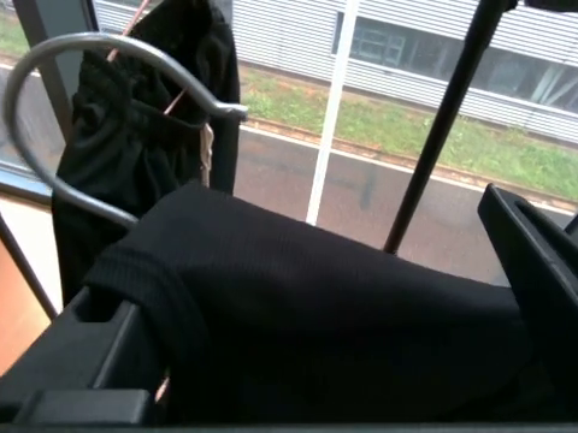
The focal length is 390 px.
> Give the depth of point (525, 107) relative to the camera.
91.7 cm.
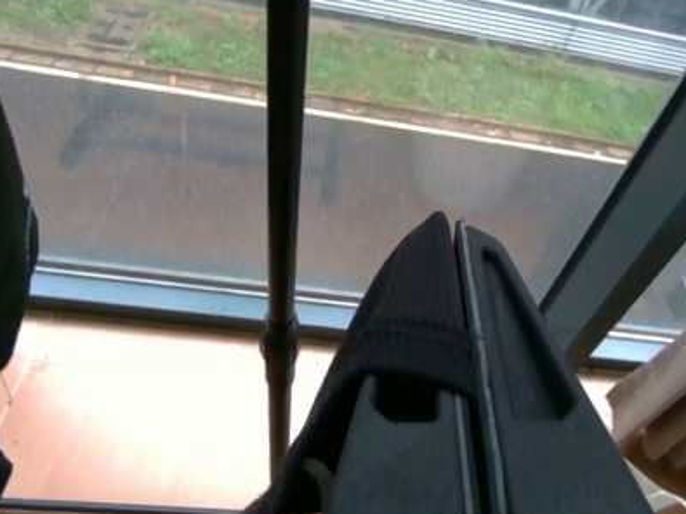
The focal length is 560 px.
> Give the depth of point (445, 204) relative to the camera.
115.4 cm.
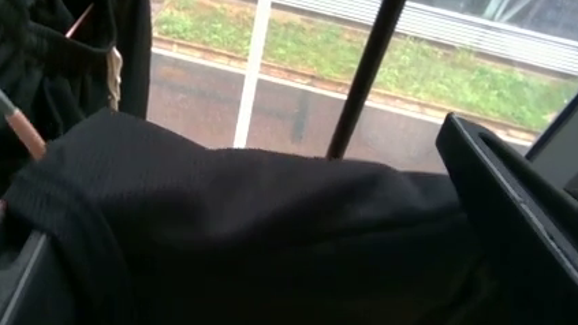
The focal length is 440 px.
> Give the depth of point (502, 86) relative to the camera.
110.6 cm.
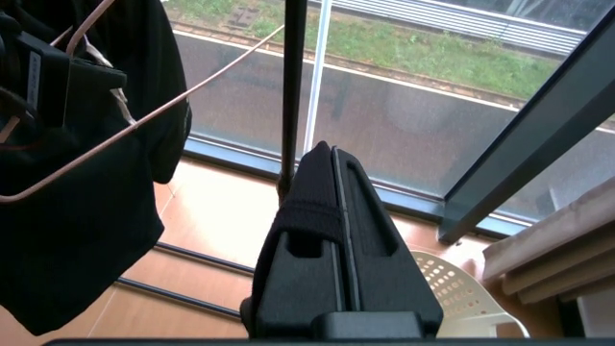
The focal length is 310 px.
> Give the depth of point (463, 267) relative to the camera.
129.1 cm.
